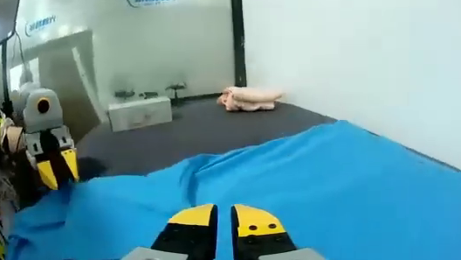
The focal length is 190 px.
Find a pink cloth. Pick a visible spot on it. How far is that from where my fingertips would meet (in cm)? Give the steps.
Where the fingertips would meet: pixel (242, 194), depth ≈ 12.8 cm
Pink cloth: pixel (250, 98), depth ≈ 57.6 cm
Forward = object depth - fingertip depth = 57.6 - 12.8 = 44.8 cm
Right of the fingertips ≈ 6.2 cm
Down from the fingertips ≈ -12.1 cm
Total distance = √(forward² + right² + down²) = √(44.8² + 6.2² + (-12.1)²) = 46.8 cm
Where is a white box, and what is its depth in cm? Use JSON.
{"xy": [141, 113], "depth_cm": 47.3}
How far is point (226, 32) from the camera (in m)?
0.903
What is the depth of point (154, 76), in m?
0.837
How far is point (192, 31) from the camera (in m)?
0.838
